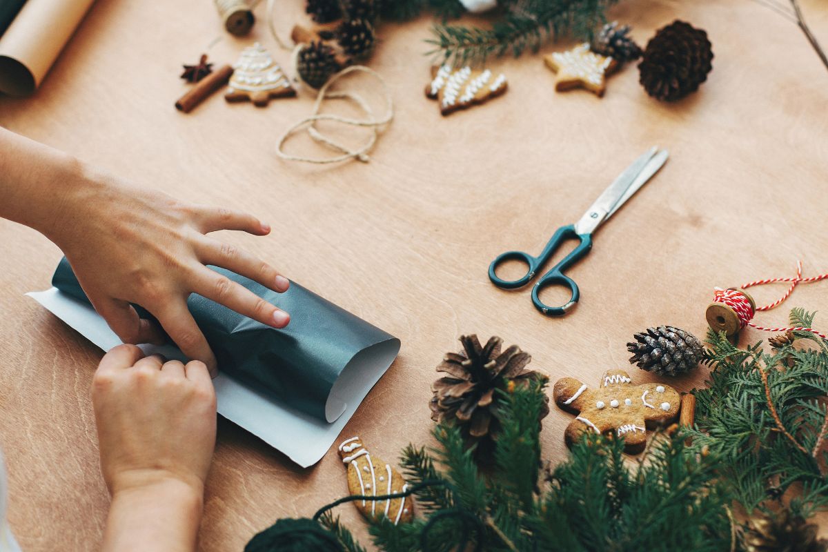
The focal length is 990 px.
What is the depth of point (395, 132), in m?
0.920
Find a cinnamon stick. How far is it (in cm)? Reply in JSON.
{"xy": [203, 88], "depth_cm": 96.2}
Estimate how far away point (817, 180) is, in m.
0.847
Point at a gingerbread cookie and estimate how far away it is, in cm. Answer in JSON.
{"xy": [617, 408], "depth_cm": 71.2}
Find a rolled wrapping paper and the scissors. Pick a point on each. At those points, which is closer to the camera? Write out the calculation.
Rolled wrapping paper: at (273, 349), depth ≈ 72.5 cm
Scissors: at (579, 234), depth ≈ 81.8 cm
Compare the depths: 72.5 < 81.8
Closer: rolled wrapping paper
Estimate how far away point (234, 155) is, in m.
0.914
